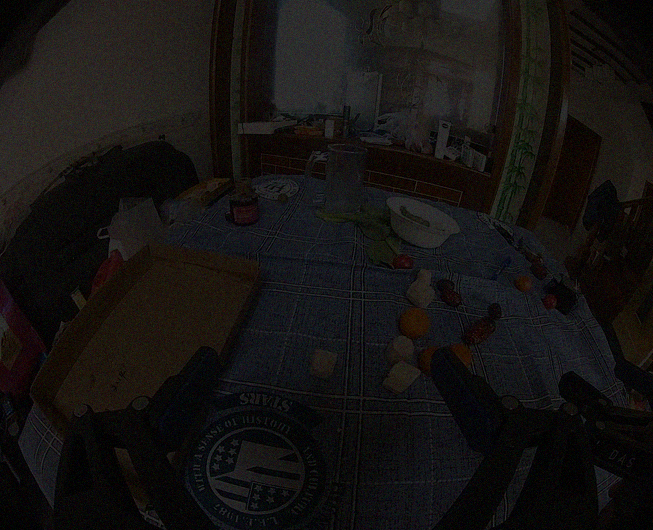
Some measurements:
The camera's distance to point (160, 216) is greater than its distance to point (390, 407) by 66.6 cm.
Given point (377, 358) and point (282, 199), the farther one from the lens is point (282, 199).
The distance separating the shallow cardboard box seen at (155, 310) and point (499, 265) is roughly 60.1 cm.
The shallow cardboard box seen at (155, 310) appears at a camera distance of 26.9 cm.
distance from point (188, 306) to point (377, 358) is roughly 23.8 cm
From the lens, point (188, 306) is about 28.4 cm away.
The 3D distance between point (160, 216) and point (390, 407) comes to 107.8 cm.
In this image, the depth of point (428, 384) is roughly 23.3 cm.
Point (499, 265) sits 42.5 cm from the camera.
